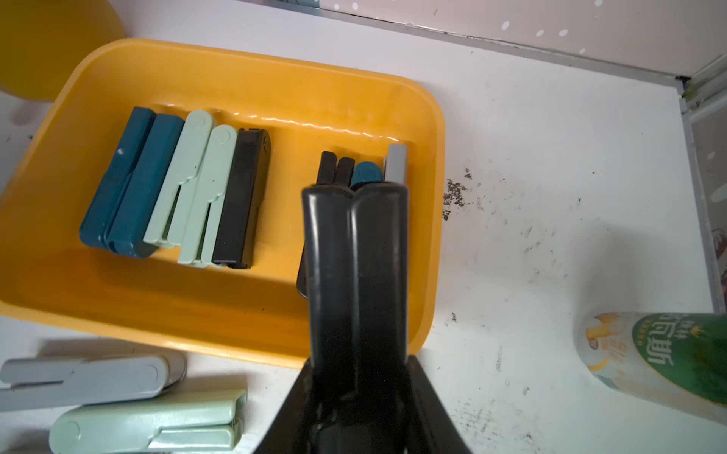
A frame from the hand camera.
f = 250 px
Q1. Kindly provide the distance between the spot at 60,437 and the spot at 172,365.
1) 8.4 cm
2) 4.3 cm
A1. 1

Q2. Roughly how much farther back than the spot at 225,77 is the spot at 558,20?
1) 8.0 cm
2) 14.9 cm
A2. 1

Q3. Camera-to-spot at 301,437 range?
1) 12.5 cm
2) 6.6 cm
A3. 2

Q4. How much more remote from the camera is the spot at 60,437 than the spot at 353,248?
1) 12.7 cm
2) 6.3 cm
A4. 1

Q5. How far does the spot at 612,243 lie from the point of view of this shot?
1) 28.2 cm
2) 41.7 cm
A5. 1

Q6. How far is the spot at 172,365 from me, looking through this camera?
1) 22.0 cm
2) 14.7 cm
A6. 1

